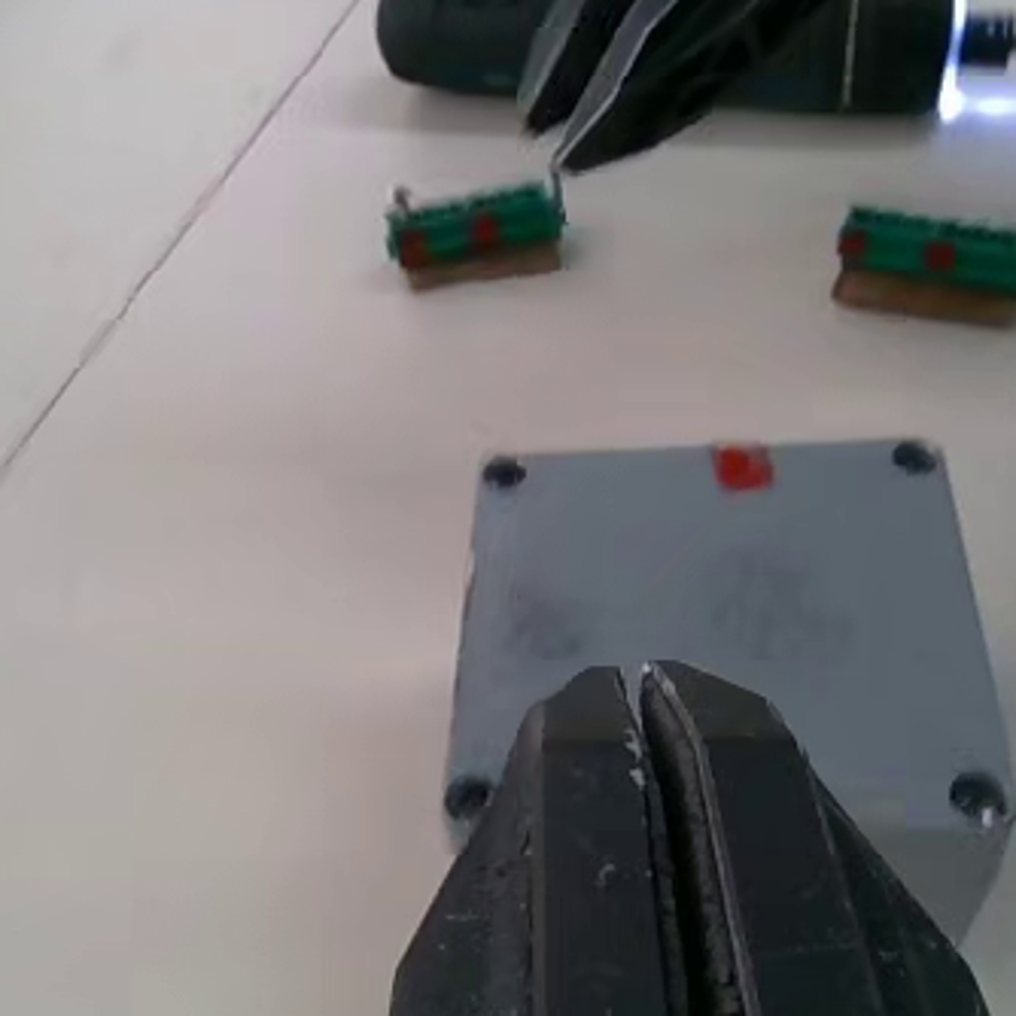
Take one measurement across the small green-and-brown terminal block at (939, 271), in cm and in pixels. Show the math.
Real size ≈ 2.2 cm
Edge pixels: (935, 316), (945, 219)
Size in pixels = sqrt((945 - 935)^2 + (316 - 219)^2) = 98 px
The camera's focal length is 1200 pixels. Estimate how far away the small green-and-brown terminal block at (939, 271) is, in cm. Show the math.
Distance = focal length * real size / size in pixels = 1200 * 2.2 / 98 = 26.9 cm
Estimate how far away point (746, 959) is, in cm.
6.1
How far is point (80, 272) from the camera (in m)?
0.34
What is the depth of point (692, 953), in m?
0.07
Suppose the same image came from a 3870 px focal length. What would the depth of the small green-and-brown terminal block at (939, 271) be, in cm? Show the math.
Distance = focal length * real size / size in pixels = 3870 * 2.2 / 98 = 86.9 cm
